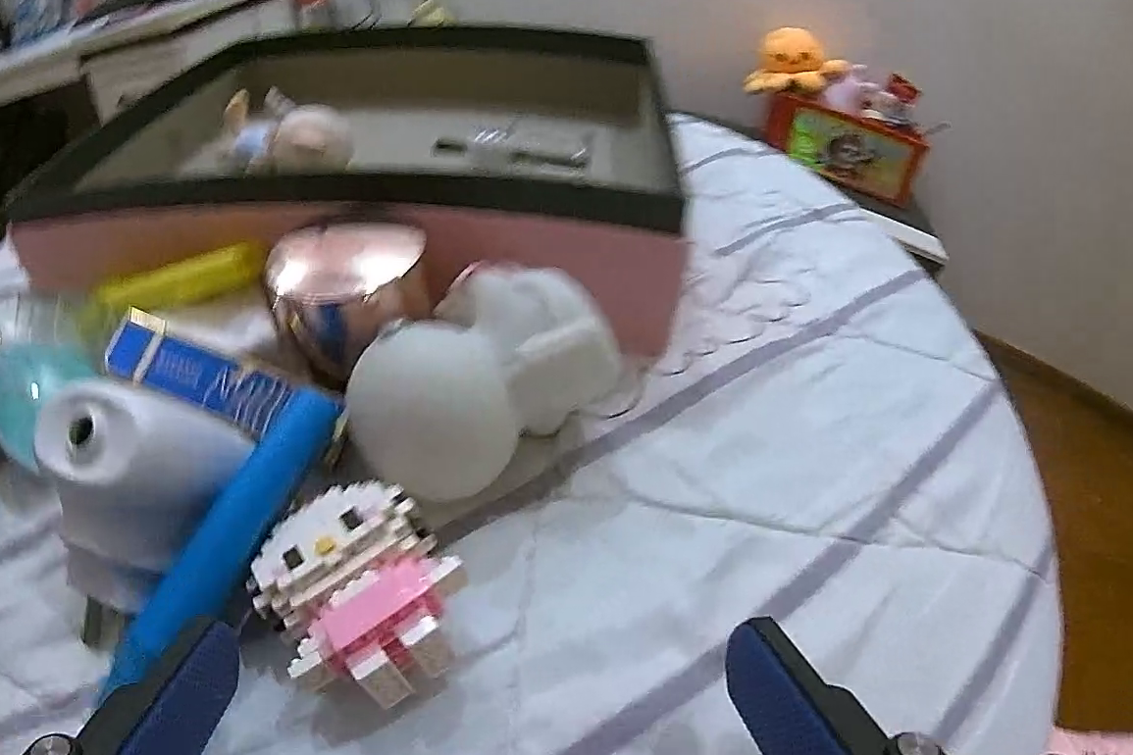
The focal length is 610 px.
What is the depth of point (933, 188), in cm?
102.6
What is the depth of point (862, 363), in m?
0.194
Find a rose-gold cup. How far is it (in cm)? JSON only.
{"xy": [340, 279], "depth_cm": 15.1}
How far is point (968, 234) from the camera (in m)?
1.055
